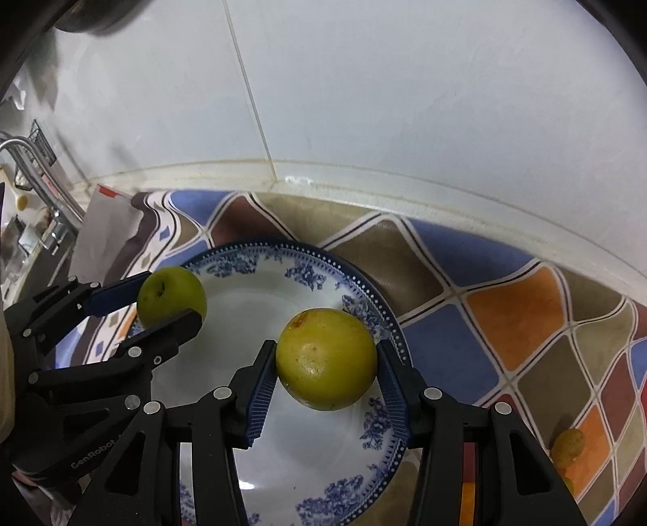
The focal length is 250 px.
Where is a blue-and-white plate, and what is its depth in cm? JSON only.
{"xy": [318, 468], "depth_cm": 11.0}
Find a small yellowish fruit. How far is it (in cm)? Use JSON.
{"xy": [326, 355], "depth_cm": 9.8}
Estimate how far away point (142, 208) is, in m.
0.236
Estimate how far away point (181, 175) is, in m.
0.208
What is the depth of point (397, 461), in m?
0.102
